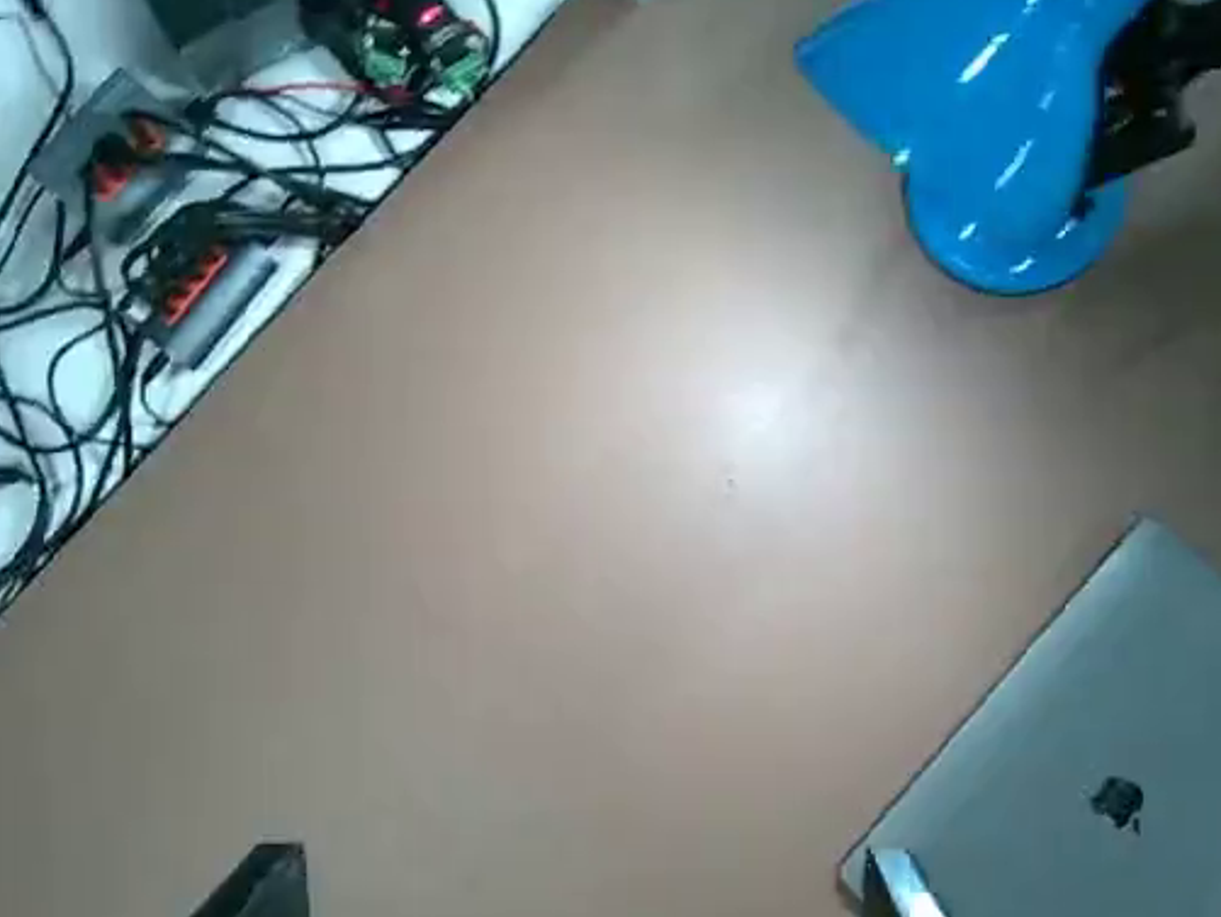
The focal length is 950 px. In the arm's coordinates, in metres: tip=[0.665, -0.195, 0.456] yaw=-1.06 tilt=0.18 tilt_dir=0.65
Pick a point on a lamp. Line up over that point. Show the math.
Lamp: pixel (1003, 130)
Going straight down, the gripper lands at: (659, 672)
Gap right in the picture ≈ 0.118 m
Gap up in the picture ≈ 0.195 m
Picture right, in the arm's axes = (cos(yaw), sin(yaw)) = (cos(-1.06), sin(-1.06)) = (0.489, -0.872)
Picture up, in the arm's axes = (-sin(yaw), cos(yaw)) = (0.872, 0.489)
Move = gap right × picture right + gap up × picture up = 0.118 × (0.489, -0.872) + 0.195 × (0.872, 0.489) = (0.228, -0.008) m
New position = tip + move = (0.665, -0.195) + (0.228, -0.008) = (0.893, -0.203) m
Length of the move = √(0.228² + (-0.008)²) = 0.228 m
Lined up before the move (within 0.02 m)? 0.228 ≥ 0.02, so no
